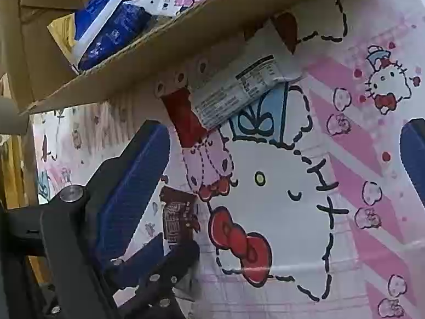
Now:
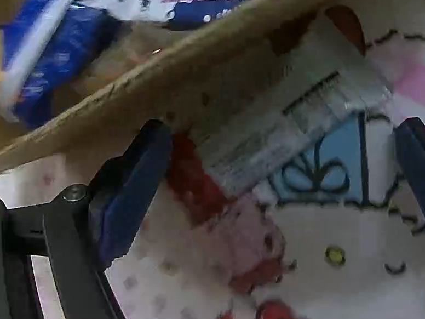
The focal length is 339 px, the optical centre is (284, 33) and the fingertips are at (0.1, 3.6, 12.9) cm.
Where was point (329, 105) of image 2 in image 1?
[262, 75]
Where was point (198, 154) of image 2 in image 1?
[190, 100]
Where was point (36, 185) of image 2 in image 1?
[86, 125]
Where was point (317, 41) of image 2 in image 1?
[263, 34]
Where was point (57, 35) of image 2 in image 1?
[113, 20]
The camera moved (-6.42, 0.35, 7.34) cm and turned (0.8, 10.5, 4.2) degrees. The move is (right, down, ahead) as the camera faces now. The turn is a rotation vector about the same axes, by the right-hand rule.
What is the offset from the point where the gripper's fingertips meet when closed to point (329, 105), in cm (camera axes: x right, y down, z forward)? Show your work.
Match in image 1: (262, 75)
Lens distortion: small
Corrected for the turn = (262, 75) rotated by (-0.8, -10.5, -4.2) degrees = (202, 85)
Parallax in x = 202 - 329 = -127 px
Pixels from centre = 202 - 284 = -82 px
Depth = (focal length · move right - pixels from centre · move ahead) / parallax = (339 · (-6.42) - (-82) · 7.34) / (-127) = (-2176.38 - (-601.88)) / (-127) = -1574.5 / (-127) = 12.4 cm
Right of the camera = (x - centre x) · depth / focal length = (329 - 284) · 12.4 / 339 = 1.6 cm
Down from the camera = (y - centre y) · depth / focal length = (105 - 33) · 12.4 / 339 = 2.6 cm
Offset = (right, down, depth) - fingertips = (1.6, 2.6, 12.4) - (0.1, 3.6, 12.9) = (1.5, -1.0, -0.5) cm
Would closing now pinch that exact spot? maybe
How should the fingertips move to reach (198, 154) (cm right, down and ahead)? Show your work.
Match in image 1: (190, 100)
Lens distortion: large, but it mostly cancels out here
Corrected for the turn = (190, 100) rotated by (-0.8, -10.5, -4.2) degrees = (124, 119)
Parallax in x = 124 - 198 = -74 px
Pixels from centre = 124 - 284 = -160 px
Depth = (focal length · move right - pixels from centre · move ahead) / parallax = (339 · (-6.42) - (-160) · 7.34) / (-74) = (-2176.38 - (-1174.4)) / (-74) = -1001.98 / (-74) = 13.5 cm
Right of the camera ≈ -3.7 cm
Down from the camera ≈ 5.2 cm
Offset = (right, down, depth) - fingertips = (-3.7, 5.2, 13.5) - (0.1, 3.6, 12.9) = (-3.8, 1.6, 0.6) cm
Would closing now pinch that exact spot? maybe
